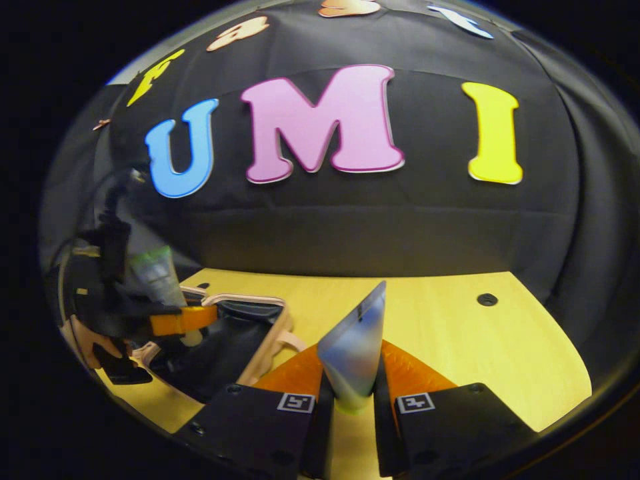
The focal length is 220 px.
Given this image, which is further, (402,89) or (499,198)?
(499,198)

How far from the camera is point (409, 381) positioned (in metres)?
0.072

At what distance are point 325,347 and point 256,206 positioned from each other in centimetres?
52.8

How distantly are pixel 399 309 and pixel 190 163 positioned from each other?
28.18 inches

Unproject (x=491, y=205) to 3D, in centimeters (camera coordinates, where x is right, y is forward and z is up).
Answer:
(40.4, 38.8, 9.9)

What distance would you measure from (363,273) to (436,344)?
31.1 cm

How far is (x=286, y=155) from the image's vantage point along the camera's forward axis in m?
0.460

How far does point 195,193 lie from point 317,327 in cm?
54.8

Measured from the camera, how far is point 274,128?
17.05 inches

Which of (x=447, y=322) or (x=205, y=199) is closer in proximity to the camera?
(x=447, y=322)

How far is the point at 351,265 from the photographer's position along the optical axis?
0.577m

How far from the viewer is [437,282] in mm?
504

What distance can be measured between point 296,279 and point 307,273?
4.6cm

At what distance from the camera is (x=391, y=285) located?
0.536m

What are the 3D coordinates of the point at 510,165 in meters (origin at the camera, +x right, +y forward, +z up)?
(0.437, 0.325, 0.210)

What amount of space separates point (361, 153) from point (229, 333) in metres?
0.529

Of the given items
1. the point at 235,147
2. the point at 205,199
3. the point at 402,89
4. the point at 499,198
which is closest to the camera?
the point at 402,89

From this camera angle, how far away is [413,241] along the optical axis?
0.491 m

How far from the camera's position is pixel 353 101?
366 mm

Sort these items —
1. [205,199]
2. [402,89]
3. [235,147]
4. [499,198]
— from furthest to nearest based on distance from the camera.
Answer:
1. [205,199]
2. [235,147]
3. [499,198]
4. [402,89]

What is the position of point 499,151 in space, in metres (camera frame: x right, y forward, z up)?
(0.397, 0.322, 0.240)

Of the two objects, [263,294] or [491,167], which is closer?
[491,167]

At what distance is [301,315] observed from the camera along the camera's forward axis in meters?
0.475
